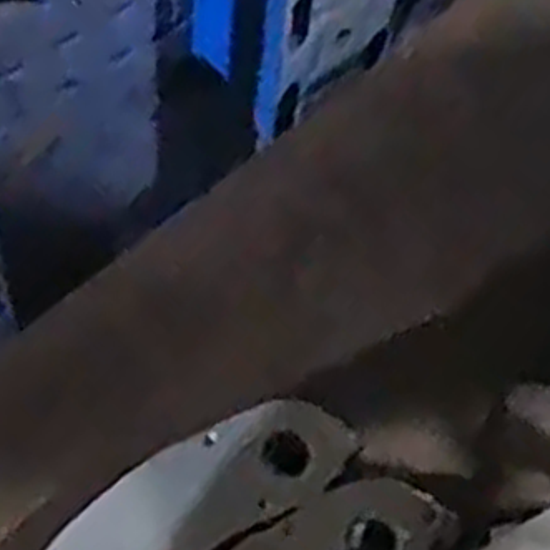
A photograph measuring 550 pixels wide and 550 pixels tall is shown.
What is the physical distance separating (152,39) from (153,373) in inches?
17.84

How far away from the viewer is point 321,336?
2.360 feet

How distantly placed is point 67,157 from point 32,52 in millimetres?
142

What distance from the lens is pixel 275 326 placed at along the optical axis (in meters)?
0.71

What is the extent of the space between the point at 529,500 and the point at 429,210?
1.036ft

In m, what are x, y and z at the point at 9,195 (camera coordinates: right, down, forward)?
(-0.241, -0.073, 1.069)

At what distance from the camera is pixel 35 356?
0.68 metres

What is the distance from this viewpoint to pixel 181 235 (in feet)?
2.37

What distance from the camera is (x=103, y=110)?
107.0cm

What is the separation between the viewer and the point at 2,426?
66.2cm

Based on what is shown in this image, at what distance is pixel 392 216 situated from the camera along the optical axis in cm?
78.1

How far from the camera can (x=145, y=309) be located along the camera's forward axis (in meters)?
0.69

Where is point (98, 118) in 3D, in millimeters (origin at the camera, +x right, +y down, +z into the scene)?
(-159, -141, 1074)

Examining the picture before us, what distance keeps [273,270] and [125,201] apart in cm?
46.6

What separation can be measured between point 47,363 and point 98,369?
30mm

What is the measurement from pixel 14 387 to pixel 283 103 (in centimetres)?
45.9

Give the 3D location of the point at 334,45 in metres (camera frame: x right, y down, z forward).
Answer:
(0.050, -0.196, 1.036)

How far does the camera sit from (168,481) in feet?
1.92
